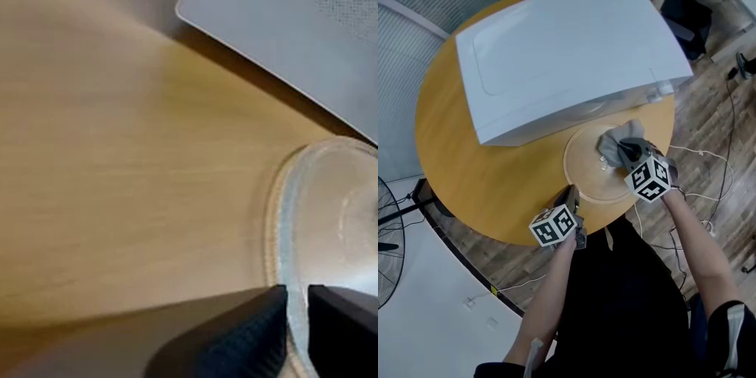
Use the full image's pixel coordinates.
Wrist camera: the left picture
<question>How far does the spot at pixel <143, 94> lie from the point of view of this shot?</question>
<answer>The spot at pixel <143, 94> is at a depth of 150 mm.</answer>
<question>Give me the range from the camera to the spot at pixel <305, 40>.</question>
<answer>From the viewpoint of this photo, the spot at pixel <305, 40> is 154 mm away.</answer>
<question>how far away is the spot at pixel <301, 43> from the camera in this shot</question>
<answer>The camera's distance to the spot at pixel <301, 43> comes out to 156 mm.</answer>
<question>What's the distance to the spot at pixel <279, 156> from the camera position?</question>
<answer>From the lens, the spot at pixel <279, 156> is about 163 mm away.</answer>
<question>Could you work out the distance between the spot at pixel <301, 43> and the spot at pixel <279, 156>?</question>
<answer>The straight-line distance between the spot at pixel <301, 43> and the spot at pixel <279, 156> is 92 mm.</answer>
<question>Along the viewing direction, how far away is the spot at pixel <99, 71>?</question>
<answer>The estimated depth of the spot at pixel <99, 71> from the camera is 146 mm.</answer>
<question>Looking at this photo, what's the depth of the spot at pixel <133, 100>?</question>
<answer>The z-distance from the camera to the spot at pixel <133, 100> is 144 mm.</answer>
